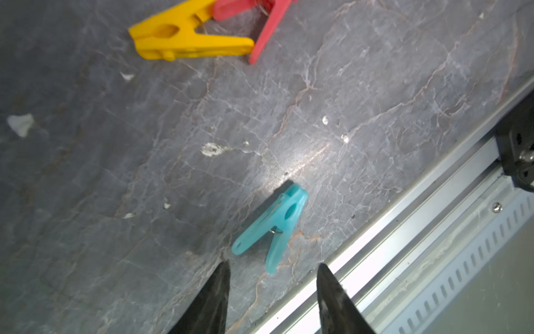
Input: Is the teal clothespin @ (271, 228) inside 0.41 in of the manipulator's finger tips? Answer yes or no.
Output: No.
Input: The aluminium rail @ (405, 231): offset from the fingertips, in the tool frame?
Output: Right by 4.5 in, then down by 1.2 in, then forward by 2.2 in.
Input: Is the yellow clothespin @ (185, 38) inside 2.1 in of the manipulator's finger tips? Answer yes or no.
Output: No.
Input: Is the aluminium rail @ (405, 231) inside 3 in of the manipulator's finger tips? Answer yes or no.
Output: No.
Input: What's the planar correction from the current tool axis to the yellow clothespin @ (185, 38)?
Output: Left by 1.6 in, then up by 3.9 in.
